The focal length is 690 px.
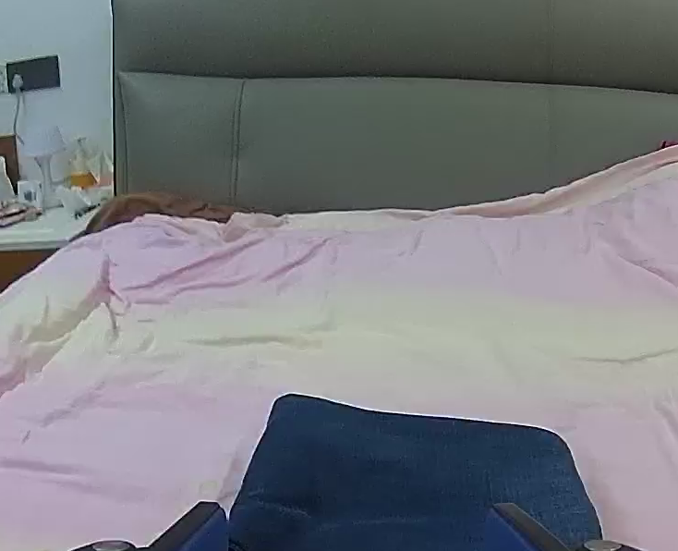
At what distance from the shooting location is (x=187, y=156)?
1.450 meters

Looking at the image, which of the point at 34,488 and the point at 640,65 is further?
the point at 640,65

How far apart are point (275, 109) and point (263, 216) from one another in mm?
303

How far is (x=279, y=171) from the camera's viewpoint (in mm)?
1393

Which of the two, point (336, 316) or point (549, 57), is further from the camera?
point (549, 57)

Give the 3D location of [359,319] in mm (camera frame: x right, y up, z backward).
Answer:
(25, -54, -843)

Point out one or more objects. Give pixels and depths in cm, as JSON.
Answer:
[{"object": "pink bedcover", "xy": [445, 326], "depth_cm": 82.4}, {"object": "folded jeans", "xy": [408, 530], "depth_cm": 46.4}]

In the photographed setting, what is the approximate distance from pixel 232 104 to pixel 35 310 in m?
0.726

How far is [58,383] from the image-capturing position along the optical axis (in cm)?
70.9

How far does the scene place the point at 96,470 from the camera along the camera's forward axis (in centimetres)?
56.5

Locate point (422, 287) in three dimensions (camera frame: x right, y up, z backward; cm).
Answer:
(11.3, -1.5, -92.7)

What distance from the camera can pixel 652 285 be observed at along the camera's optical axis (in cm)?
91.2

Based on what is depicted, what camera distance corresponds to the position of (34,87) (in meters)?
1.688

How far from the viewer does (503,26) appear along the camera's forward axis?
4.324ft

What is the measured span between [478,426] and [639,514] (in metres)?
0.161

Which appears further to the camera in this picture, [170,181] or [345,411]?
[170,181]

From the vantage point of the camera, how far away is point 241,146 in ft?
4.645

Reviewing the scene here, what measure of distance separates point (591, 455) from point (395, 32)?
102.6 cm
